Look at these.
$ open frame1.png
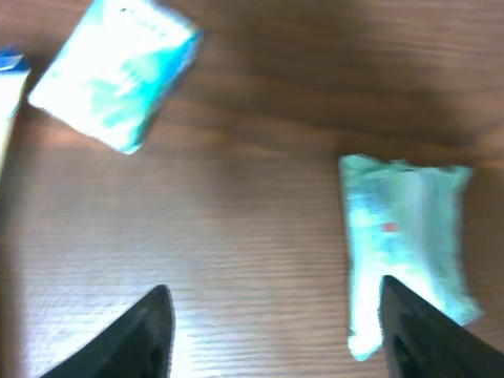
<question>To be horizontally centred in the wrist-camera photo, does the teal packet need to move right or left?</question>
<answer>right</answer>
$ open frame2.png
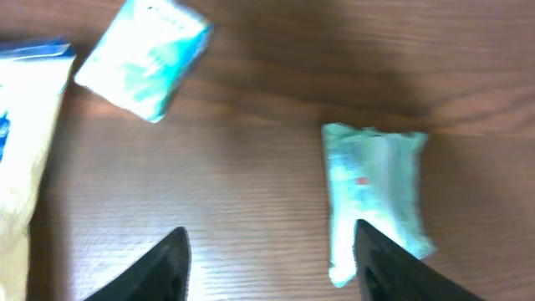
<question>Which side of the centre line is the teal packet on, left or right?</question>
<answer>left</answer>
